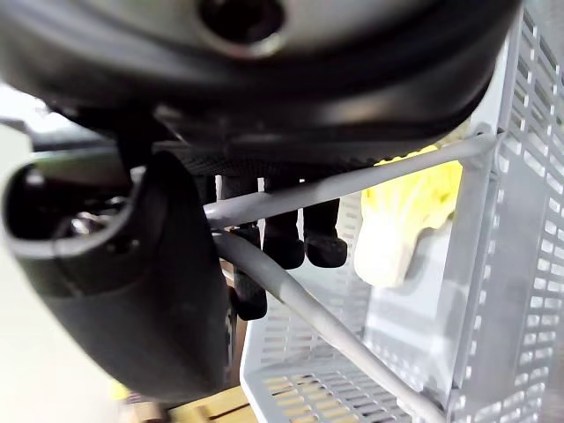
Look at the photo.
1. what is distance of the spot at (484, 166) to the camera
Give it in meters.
0.147 meters
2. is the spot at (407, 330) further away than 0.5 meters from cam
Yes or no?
no
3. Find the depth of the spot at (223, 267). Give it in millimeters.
96 millimeters
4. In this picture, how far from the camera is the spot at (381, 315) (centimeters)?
36.6 centimeters
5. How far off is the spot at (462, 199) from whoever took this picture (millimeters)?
157 millimeters
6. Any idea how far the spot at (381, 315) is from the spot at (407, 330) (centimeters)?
3.9 centimeters
